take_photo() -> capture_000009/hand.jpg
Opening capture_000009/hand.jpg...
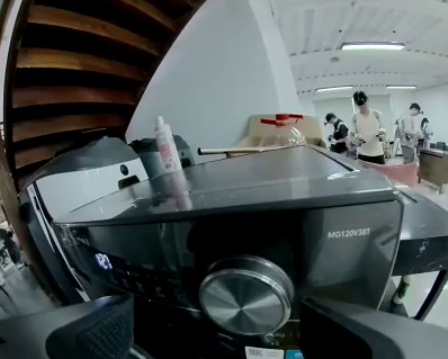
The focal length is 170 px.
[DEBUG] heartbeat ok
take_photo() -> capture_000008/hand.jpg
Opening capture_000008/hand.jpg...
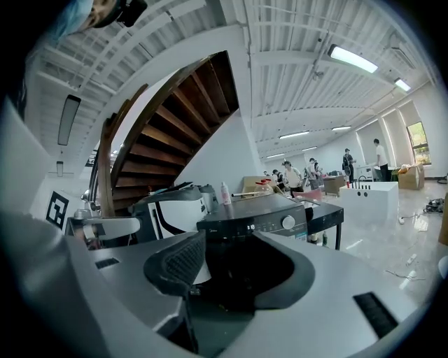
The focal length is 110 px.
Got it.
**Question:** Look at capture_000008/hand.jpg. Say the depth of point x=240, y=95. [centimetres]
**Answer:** 145.1 cm or so.

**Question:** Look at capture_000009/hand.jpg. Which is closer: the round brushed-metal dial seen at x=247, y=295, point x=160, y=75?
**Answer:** The round brushed-metal dial seen at x=247, y=295, I think.

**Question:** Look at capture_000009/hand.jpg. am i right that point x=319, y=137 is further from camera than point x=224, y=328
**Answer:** Yes

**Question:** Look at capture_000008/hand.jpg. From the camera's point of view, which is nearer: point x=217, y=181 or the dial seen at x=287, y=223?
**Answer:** Going with the dial seen at x=287, y=223.

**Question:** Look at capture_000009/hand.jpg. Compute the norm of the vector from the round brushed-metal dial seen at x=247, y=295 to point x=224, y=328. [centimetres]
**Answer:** Around 5.2 cm.

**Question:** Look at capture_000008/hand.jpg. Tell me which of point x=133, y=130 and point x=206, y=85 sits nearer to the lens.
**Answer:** Point x=133, y=130, by the look of it.

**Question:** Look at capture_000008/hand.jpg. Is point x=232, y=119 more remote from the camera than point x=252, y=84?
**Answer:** Yes

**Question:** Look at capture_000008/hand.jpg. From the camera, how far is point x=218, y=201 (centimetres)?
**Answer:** It's roughly 205.0 cm from the lens.

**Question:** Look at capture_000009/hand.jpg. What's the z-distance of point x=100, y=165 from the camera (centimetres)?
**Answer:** 61.9 cm, roughly.

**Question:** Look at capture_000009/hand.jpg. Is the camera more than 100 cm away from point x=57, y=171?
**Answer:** No

